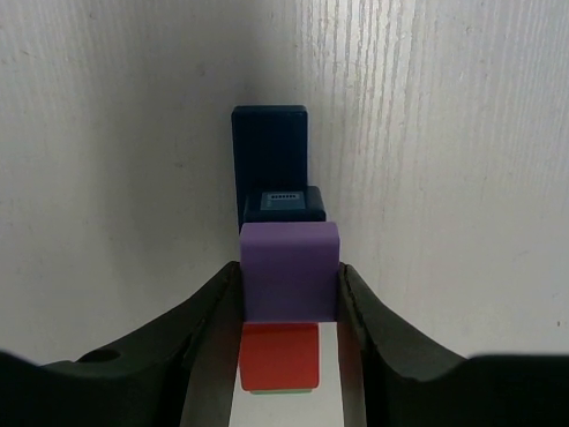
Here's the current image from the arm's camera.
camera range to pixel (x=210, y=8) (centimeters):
17.5
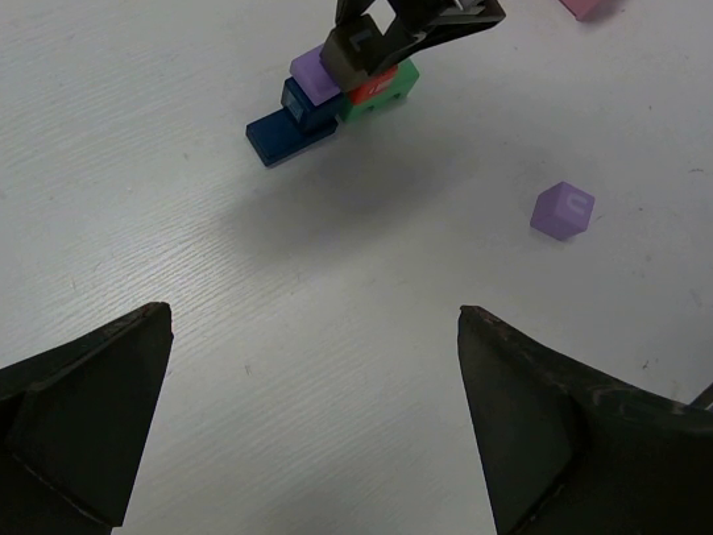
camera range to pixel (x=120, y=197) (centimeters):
33.3
